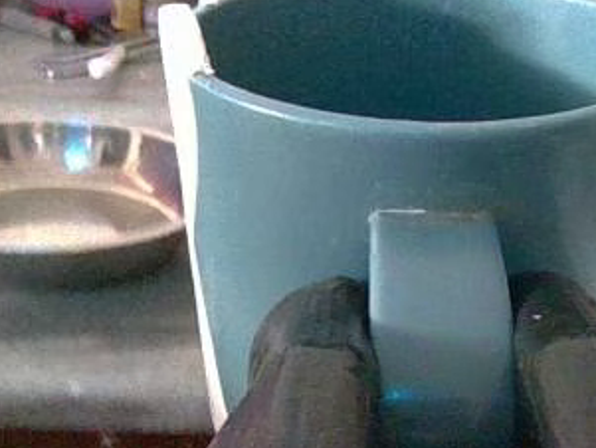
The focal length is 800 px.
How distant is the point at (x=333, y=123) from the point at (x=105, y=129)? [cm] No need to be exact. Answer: 32 cm
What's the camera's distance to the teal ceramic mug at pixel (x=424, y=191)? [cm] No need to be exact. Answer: 9 cm
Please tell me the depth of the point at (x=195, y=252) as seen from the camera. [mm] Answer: 122 mm
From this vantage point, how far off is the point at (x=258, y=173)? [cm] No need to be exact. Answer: 10 cm
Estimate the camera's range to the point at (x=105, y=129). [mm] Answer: 394 mm
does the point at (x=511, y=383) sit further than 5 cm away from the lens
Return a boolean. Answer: true
